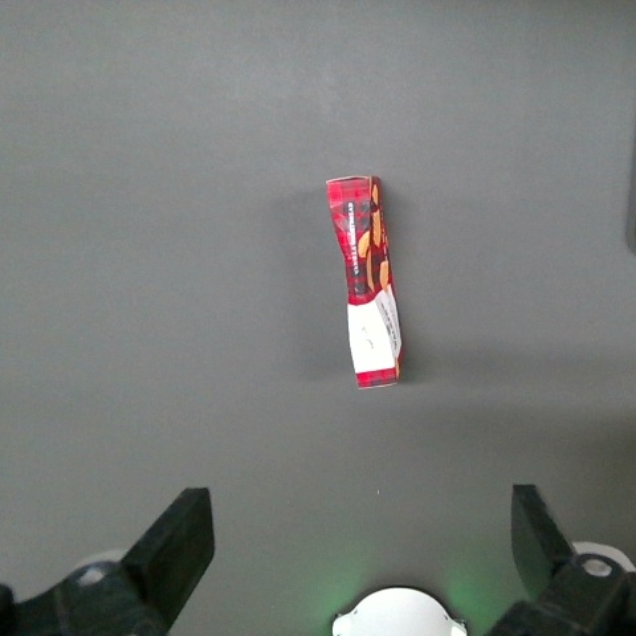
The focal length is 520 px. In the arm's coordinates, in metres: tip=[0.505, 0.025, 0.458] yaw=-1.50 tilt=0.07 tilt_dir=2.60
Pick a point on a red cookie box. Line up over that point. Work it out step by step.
Red cookie box: pixel (370, 282)
Spot straight below the gripper: (397, 284)
Error right in the image: about -0.025 m
Error up in the image: about 0.015 m
Image right, in the arm's axes = (cos(yaw), sin(yaw)) = (cos(-1.50), sin(-1.50)) = (0.071, -0.997)
Image up, in the arm's axes = (-sin(yaw), cos(yaw)) = (0.997, 0.071)
Move = error right * image right + error up * image up = -0.025 * (0.071, -0.997) + 0.015 * (0.997, 0.071) = (0.013, 0.026) m
Goal = tip + move = (0.505, 0.025) + (0.013, 0.026) = (0.518, 0.051) m
Length of the move = sqrt(0.013^2 + 0.026^2) = 0.029 m
Lined up already (within 0.02 m)? 0.029 >= 0.02, so no
